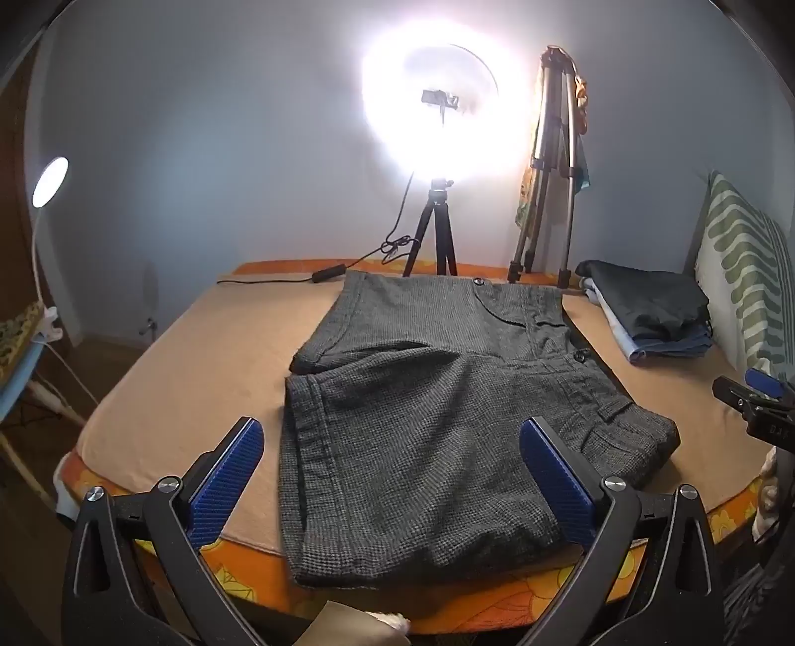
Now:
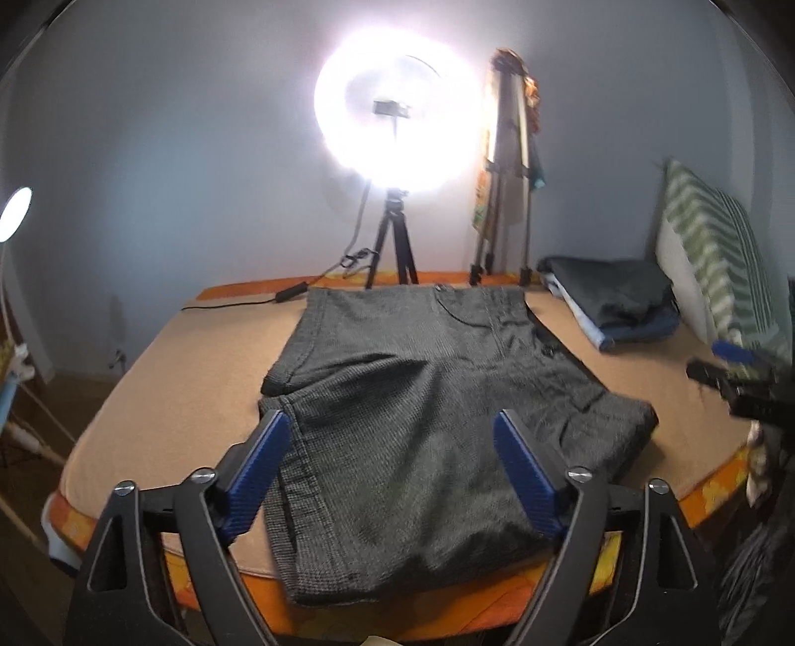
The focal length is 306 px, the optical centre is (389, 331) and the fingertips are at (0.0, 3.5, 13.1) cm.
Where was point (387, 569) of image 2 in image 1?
[393, 558]
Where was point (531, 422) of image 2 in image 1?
[556, 427]
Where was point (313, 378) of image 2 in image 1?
[343, 360]
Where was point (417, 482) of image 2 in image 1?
[435, 474]
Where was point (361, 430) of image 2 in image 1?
[386, 416]
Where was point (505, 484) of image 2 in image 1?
[522, 486]
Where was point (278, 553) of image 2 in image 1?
[287, 531]
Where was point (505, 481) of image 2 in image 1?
[523, 483]
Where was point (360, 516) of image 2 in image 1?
[374, 503]
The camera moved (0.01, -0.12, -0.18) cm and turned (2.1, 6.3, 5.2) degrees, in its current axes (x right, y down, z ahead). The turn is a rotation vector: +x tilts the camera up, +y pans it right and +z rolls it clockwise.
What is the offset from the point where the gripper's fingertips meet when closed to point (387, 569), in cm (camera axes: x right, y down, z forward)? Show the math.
Match in image 1: (393, 558)
Lens distortion: too large to triangulate
Depth by eye ≈ 14.5 cm
Right of the camera ≈ -0.2 cm
Down from the camera ≈ 14.5 cm
Offset = (right, down, depth) - fingertips = (-0.2, 14.5, 14.5) - (0.0, 3.5, 13.1) = (-0.2, 11.0, 1.4) cm
Between the fingers? no
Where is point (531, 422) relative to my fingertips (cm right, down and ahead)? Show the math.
Match in image 1: (556, 427)
Lens distortion: too large to triangulate
Depth by eye ≈ 28.5 cm
Right of the camera ≈ 14.8 cm
Down from the camera ≈ 9.6 cm
Offset = (right, down, depth) - fingertips = (14.8, 9.6, 28.5) - (0.0, 3.5, 13.1) = (14.8, 6.1, 15.4) cm
Between the fingers? no
